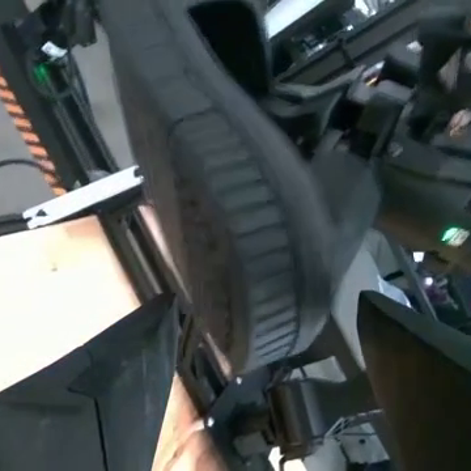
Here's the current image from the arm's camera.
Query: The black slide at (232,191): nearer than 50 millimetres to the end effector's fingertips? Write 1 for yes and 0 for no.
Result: 1
